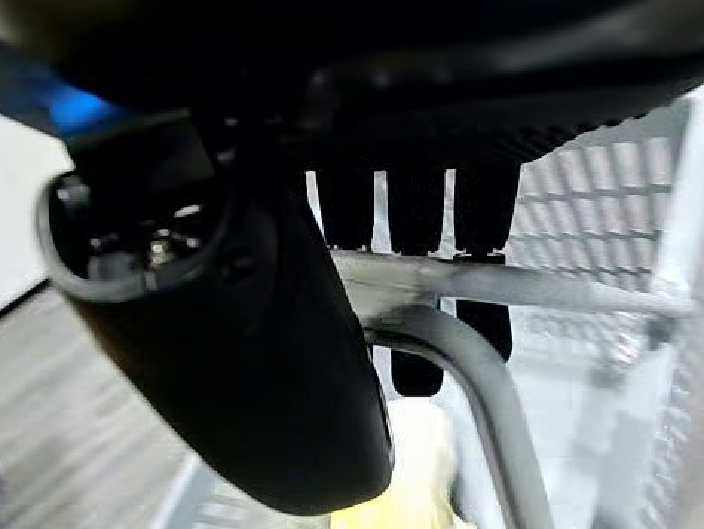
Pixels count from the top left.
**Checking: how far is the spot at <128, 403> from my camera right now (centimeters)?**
Roughly 122.6 cm.

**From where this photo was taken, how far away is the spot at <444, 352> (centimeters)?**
Roughly 9.8 cm.

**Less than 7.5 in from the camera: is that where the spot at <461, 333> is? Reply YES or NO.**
YES.

